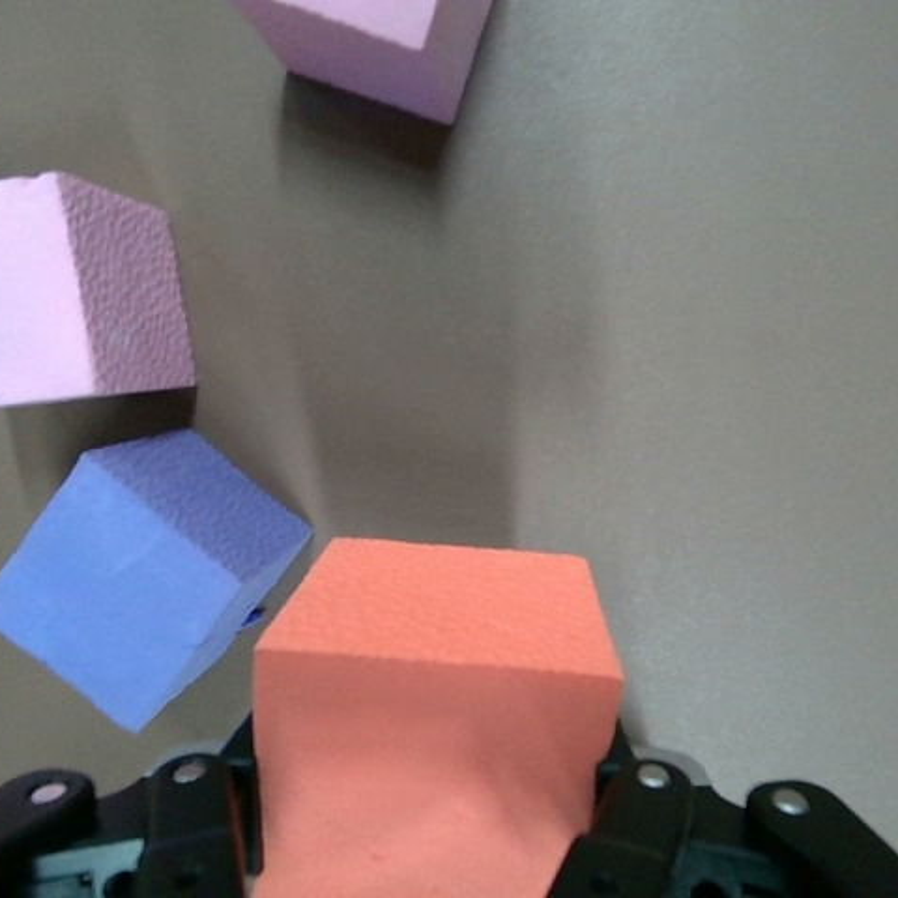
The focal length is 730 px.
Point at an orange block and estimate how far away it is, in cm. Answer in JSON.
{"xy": [436, 687], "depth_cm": 11.5}
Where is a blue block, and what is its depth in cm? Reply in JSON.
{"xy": [158, 547], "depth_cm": 20.4}
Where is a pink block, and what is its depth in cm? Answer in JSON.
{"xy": [34, 290], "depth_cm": 19.6}
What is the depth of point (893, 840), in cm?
25.8
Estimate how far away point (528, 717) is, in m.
0.12
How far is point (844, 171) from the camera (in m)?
0.23
